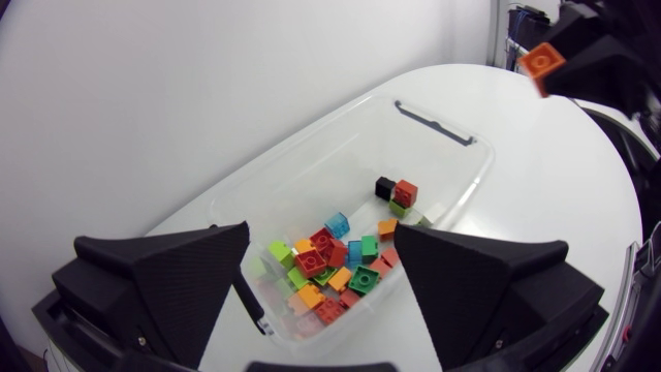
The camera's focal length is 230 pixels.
What is the depth value of the container at <341, 117>? Round it. Write numbers in words.
Answer: Eleven inches
What is the depth value of the point at <302, 253>? Round it. Write numbers in words.
Answer: Twelve inches
What is the depth value of the point at <483, 227>? Round it. Write numbers in words.
Answer: Twelve inches
What is the depth value of the point at <254, 205>? Round it. Write numbers in words.
Answer: Eleven inches
What is the depth value of the point at <345, 303>? Round it. Write numbers in words.
Answer: Ten inches
What is the depth value of the point at <436, 81>? Round it. Write numbers in words.
Answer: Twenty-five inches
